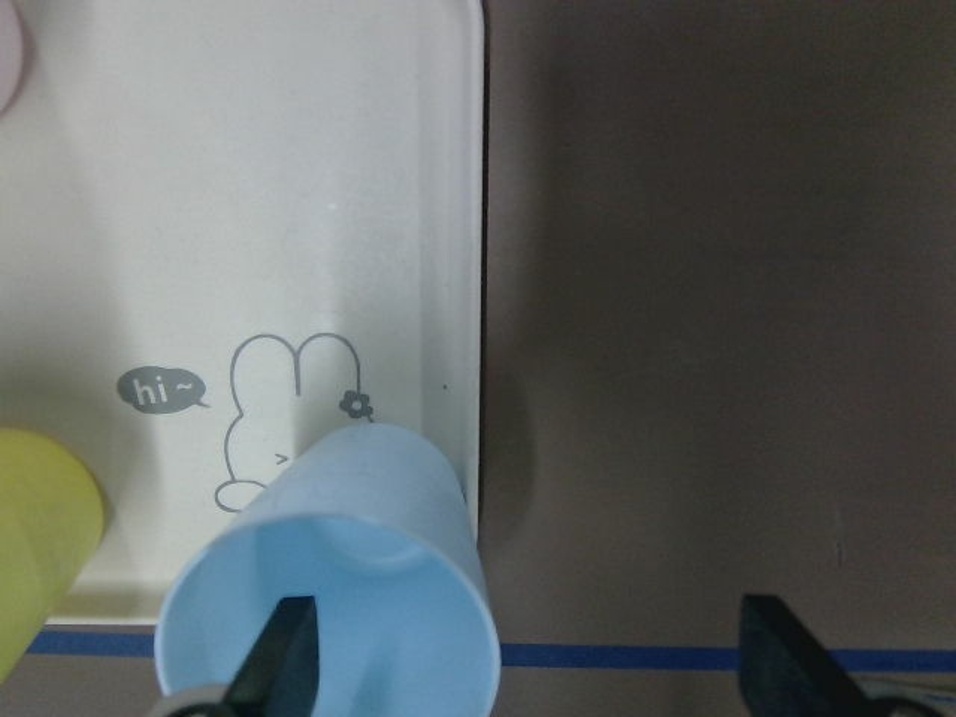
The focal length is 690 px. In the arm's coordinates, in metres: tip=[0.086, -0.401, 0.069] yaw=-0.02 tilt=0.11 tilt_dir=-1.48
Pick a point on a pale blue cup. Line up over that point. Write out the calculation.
Pale blue cup: at (426, 653)
Spot straight below the gripper: (516, 479)
Error right in the picture ≈ -0.028 m
Error up in the picture ≈ -0.031 m
Picture right, in the arm's axes = (cos(yaw), sin(yaw)) = (cos(-0.02), sin(-0.02)) = (1.000, -0.020)
Picture up, in the arm's axes = (-sin(yaw), cos(yaw)) = (0.020, 1.000)
Move = error right × picture right + error up × picture up = -0.028 × (1.000, -0.020) + (-0.031) × (0.020, 1.000) = (-0.029, -0.030) m
Target = tip + move = (0.086, -0.401) + (-0.029, -0.030) = (0.057, -0.431) m
Length of the move = √((-0.029)² + (-0.030)²) = 0.042 m
Lined up to begin with (within 0.02 m)? 0.042 ≥ 0.02, so no
